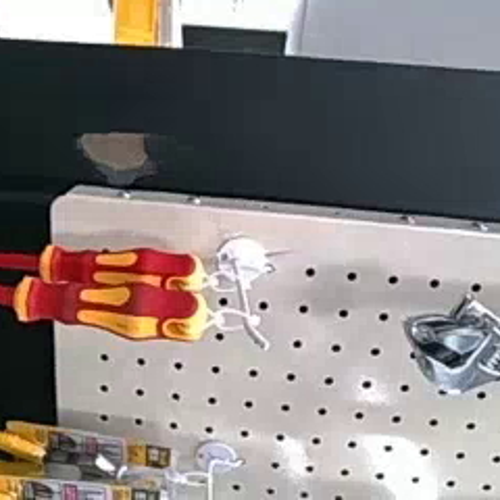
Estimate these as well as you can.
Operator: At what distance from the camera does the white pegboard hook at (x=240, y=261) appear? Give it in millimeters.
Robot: Approx. 312 mm
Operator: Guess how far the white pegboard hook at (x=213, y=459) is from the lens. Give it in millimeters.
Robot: Approx. 372 mm
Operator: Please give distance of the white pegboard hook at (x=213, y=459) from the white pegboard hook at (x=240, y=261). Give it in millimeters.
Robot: Approx. 177 mm
